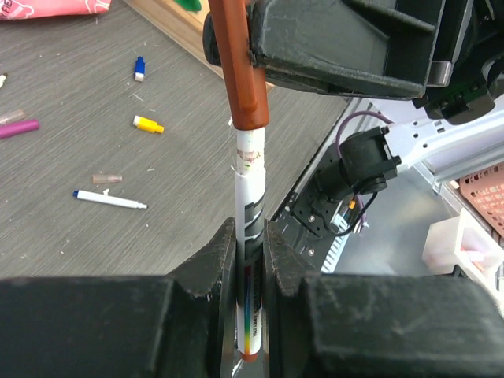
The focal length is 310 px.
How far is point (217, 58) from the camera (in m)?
0.09
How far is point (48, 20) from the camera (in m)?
0.42
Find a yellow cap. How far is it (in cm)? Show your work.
Pixel: (144, 124)
Edge pixels: (133, 120), (163, 129)
Span in pixels = √((163 − 133)² + (129 − 120)²) = 31 px
True span ≈ 4.1 cm
Distance from the camera = focal length × true span / span in pixels = 310 × 4.1 / 31 = 41.0 cm
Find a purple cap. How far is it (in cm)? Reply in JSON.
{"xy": [12, 129], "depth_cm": 34.3}
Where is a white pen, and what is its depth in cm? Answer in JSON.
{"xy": [81, 194], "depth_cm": 35.5}
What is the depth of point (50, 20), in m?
0.42
